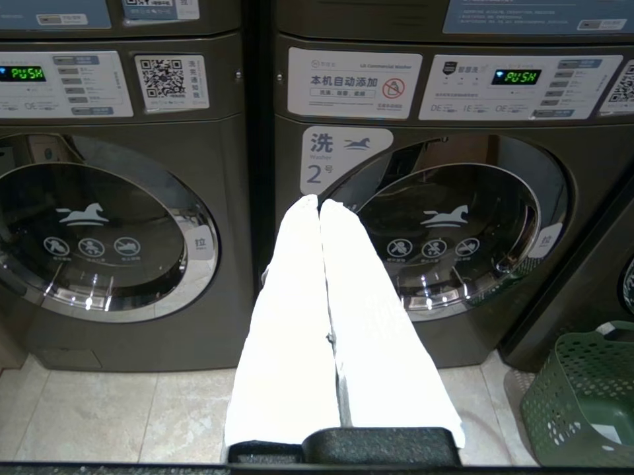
Operator: Does the QR sticker at <171, 74> fit in 2 inches of space side to side?
Robot: Nope.
Operator: Length of the straight line joining the QR sticker at <171, 74> and the green laundry basket at <611, 404>? (Unit: inches) Number only.
Robot: 58.2
Operator: the depth at the QR sticker at <171, 74>? (Unit: inches) Number only.
Robot: 25.7
Operator: depth of the green laundry basket at <611, 404>
(Unit: inches) Number only.
Robot: 49.5
